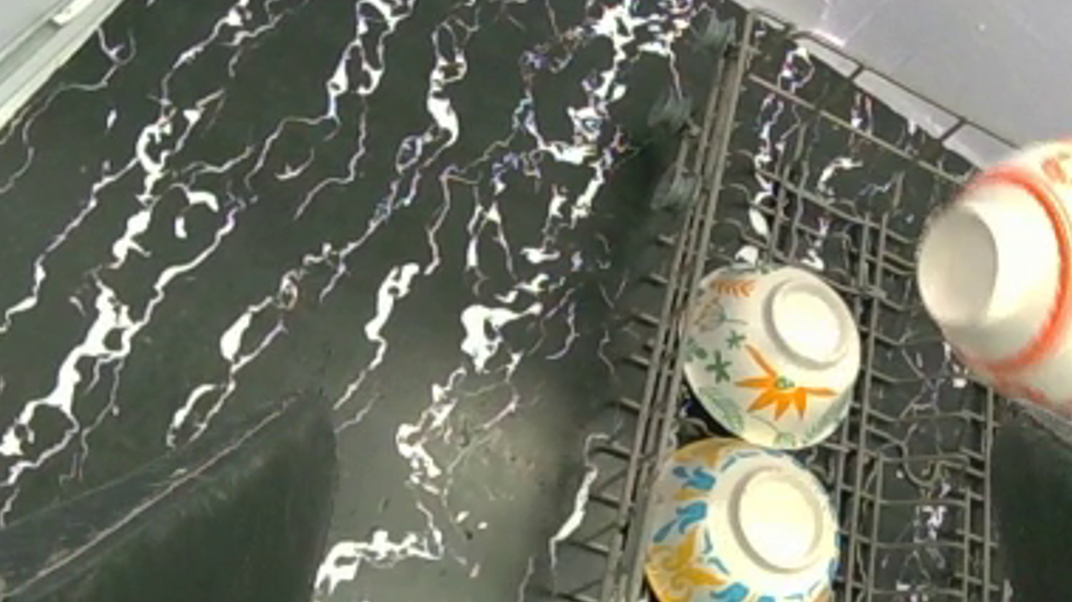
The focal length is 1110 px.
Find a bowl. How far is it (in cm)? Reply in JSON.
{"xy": [739, 558], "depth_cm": 56.7}
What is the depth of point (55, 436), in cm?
49.8
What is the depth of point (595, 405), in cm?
63.2
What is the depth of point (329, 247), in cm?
59.7
